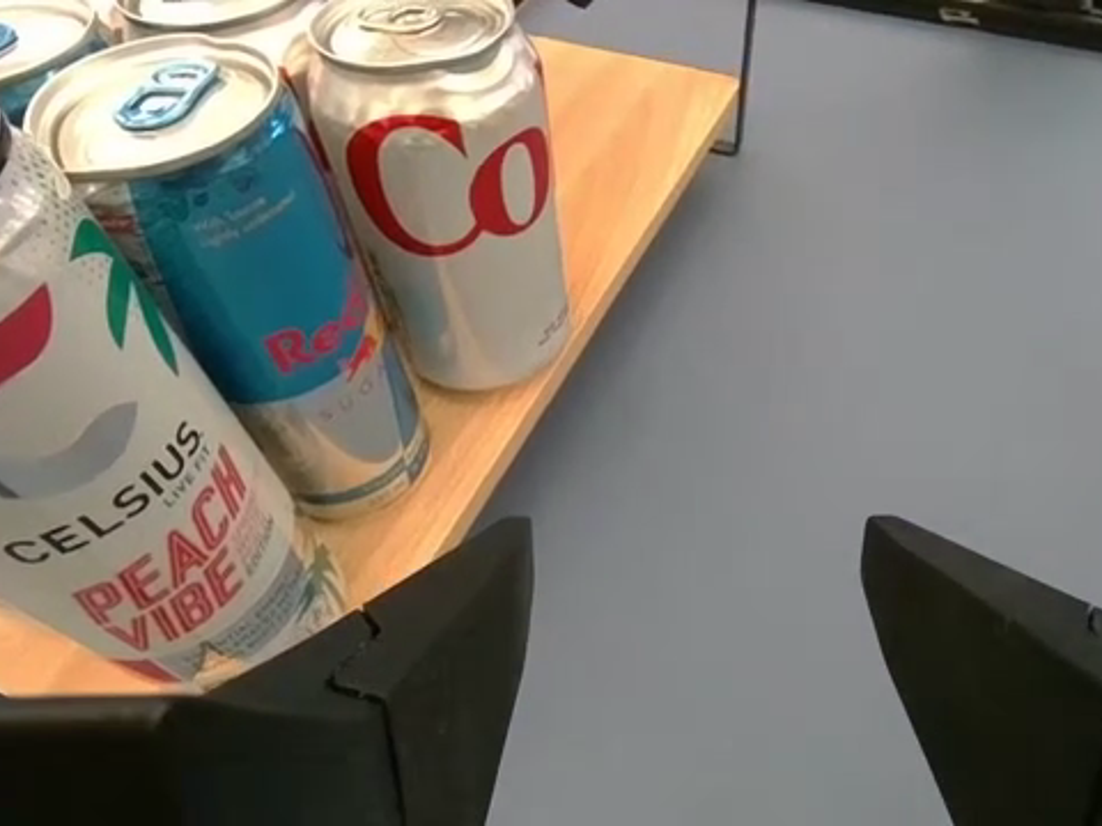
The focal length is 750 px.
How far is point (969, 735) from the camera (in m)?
0.08
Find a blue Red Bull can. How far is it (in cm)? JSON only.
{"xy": [166, 122], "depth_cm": 14.7}
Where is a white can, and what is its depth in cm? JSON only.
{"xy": [83, 485], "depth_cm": 12.5}
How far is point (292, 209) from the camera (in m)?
0.16
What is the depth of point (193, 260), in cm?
15.4
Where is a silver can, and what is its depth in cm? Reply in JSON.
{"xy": [425, 72], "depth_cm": 19.0}
